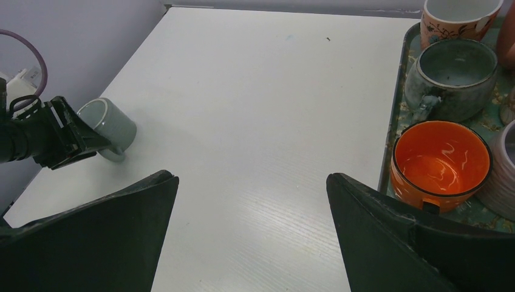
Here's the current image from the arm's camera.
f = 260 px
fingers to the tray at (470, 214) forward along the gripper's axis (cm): 5.3
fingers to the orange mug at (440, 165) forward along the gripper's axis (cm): 11.4
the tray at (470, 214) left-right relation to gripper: right
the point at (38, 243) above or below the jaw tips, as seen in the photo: below
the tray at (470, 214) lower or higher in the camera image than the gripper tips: lower
